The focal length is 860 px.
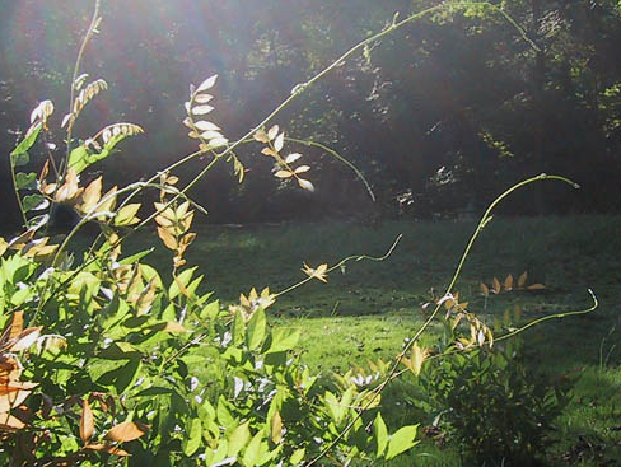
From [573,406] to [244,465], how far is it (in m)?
3.64

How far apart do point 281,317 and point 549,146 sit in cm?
992

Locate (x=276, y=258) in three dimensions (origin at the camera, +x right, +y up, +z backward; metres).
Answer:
(-0.47, -0.35, -11.85)

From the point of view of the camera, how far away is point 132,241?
1364 centimetres

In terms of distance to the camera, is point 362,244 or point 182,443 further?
point 362,244

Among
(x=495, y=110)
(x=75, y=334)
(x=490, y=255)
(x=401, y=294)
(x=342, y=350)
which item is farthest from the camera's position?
(x=495, y=110)

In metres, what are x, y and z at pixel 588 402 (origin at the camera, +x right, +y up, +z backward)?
(1.52, -0.93, -4.71)

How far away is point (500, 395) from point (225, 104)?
542 inches

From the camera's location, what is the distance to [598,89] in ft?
57.0

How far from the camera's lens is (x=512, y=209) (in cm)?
1651

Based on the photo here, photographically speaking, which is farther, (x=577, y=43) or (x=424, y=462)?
(x=577, y=43)

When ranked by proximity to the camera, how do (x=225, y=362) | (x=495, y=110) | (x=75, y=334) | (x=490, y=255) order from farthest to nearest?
(x=495, y=110) → (x=490, y=255) → (x=225, y=362) → (x=75, y=334)

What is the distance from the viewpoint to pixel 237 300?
27.7 ft

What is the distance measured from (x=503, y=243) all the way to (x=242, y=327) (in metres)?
10.1

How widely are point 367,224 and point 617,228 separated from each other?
4.26 m

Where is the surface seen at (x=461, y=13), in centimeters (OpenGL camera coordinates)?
(276, 403, -1576)

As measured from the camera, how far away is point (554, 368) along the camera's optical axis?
542 centimetres

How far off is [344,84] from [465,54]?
7.99 feet

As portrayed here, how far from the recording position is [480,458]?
3.68 metres

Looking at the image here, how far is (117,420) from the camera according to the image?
1.54 meters

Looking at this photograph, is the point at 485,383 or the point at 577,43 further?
the point at 577,43

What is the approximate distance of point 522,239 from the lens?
11.5 meters

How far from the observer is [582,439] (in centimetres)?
399
